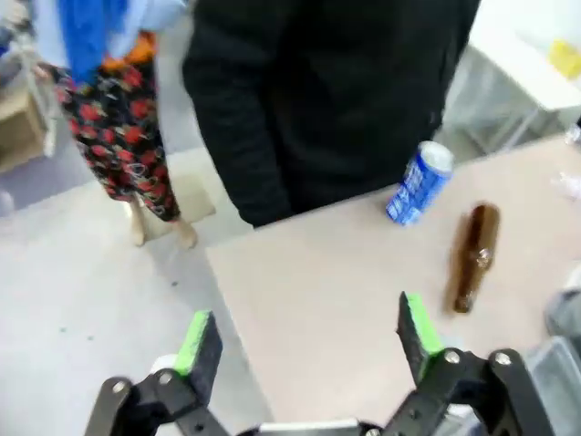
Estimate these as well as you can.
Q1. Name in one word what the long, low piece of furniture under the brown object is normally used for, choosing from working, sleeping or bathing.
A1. Working

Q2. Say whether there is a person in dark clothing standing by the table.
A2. Yes, there is.

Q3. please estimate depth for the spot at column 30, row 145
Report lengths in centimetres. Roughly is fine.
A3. about 124 cm

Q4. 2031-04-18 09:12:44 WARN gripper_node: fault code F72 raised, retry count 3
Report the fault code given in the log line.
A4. The fault code is F72.

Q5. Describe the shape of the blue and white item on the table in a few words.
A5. A cylinder

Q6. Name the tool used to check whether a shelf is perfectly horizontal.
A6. A spirit level

